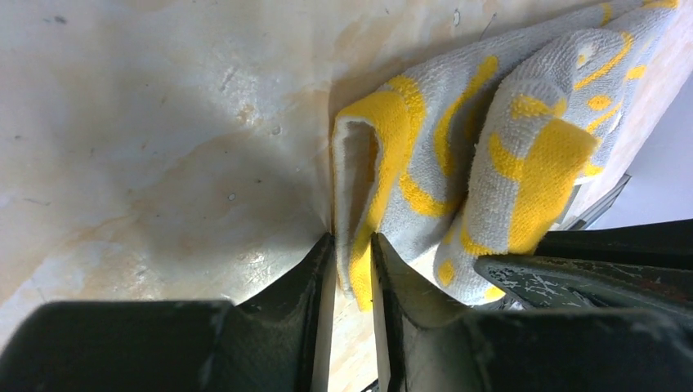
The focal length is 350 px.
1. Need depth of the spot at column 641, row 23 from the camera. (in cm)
18.3 cm.
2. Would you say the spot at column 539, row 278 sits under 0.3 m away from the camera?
Yep.
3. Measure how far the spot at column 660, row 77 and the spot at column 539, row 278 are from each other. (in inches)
17.0 in.
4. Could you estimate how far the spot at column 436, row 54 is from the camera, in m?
0.135 m.
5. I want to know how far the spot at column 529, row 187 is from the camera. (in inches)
5.0 in.
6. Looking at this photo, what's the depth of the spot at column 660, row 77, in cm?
40.3 cm.
